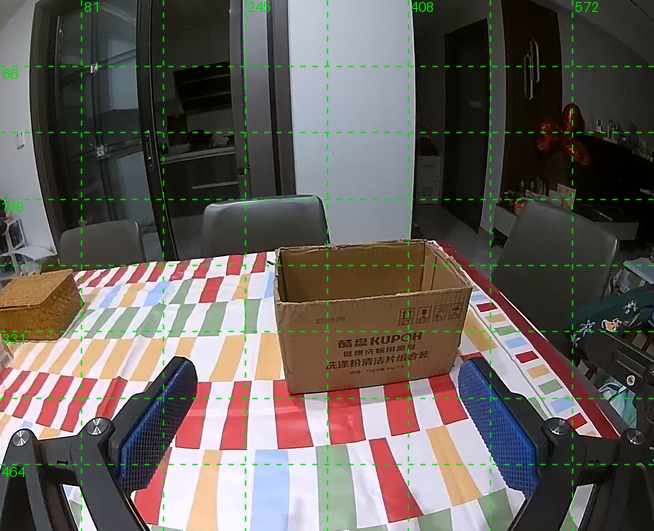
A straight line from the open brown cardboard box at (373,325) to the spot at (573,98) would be 318 cm long.
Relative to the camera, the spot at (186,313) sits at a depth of 58 cm.
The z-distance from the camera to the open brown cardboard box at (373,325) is 36 cm.
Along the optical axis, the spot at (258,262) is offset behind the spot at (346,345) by 41 cm.
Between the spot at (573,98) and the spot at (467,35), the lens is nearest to the spot at (573,98).
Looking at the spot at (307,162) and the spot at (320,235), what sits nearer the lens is the spot at (320,235).
